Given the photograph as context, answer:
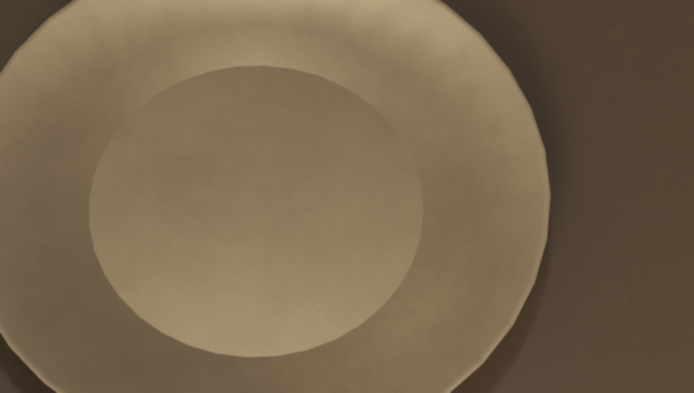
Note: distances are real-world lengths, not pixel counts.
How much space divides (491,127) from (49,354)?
22.7 cm

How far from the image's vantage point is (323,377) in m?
0.918

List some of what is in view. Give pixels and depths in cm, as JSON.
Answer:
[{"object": "plate", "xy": [263, 197], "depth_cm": 96.7}]

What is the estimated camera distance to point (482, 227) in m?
0.952

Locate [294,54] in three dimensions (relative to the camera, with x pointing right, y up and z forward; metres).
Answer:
(-0.025, 0.067, 1.003)

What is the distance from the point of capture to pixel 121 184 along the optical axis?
96.8 cm

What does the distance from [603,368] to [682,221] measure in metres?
0.085

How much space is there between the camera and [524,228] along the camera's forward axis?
0.943 meters

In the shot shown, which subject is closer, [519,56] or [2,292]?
[2,292]

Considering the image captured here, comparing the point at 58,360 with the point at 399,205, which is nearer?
the point at 58,360

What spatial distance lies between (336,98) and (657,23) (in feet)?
0.532

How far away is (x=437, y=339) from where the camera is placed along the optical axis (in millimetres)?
921

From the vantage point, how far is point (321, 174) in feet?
3.194

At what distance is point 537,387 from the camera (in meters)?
0.928

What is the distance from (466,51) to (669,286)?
5.68 inches

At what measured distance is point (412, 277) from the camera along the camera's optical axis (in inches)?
37.29

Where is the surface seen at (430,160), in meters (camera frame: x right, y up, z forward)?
(0.039, 0.016, 0.976)
